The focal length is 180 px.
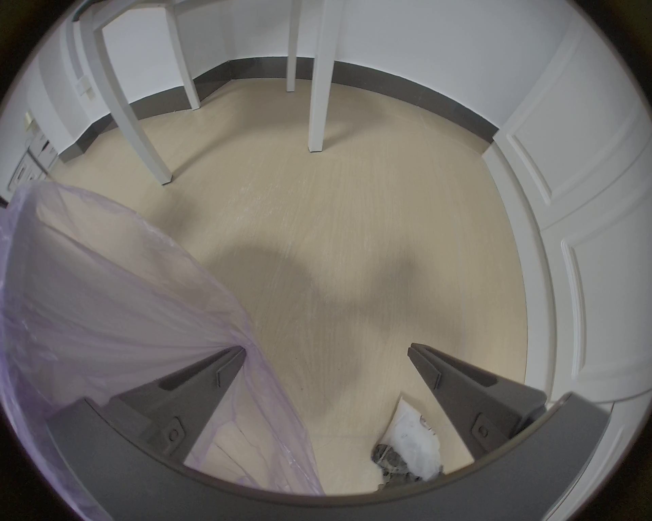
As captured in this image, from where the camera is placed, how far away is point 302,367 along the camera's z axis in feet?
0.682

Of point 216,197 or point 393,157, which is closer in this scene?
point 216,197

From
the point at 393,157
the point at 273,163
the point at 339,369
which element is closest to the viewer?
the point at 339,369

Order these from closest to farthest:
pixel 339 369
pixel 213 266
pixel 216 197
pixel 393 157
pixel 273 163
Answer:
1. pixel 339 369
2. pixel 213 266
3. pixel 216 197
4. pixel 273 163
5. pixel 393 157

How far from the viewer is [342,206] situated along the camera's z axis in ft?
0.976

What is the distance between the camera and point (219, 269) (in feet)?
0.781

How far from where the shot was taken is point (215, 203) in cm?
27.4

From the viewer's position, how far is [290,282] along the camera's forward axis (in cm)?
24.5

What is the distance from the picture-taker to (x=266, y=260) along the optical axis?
25.1cm

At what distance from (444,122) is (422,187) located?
0.510 metres

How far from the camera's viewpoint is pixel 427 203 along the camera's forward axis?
32.8 centimetres

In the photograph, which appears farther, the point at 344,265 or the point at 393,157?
the point at 393,157

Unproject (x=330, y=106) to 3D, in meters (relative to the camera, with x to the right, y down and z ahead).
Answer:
(0.014, -0.465, 0.425)

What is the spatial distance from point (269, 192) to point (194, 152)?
0.833 feet

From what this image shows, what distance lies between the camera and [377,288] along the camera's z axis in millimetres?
255

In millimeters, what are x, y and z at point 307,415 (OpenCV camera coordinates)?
(-24, 205, 186)

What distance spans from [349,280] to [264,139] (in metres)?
0.362

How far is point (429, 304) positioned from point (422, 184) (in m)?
0.266

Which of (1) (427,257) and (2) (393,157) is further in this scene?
(2) (393,157)

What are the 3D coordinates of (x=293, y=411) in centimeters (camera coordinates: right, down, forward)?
(-4.2, 20.0, 18.6)

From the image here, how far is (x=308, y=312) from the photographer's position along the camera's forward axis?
0.765 ft

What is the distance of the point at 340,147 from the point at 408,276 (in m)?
0.312

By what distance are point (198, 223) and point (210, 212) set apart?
2.8cm
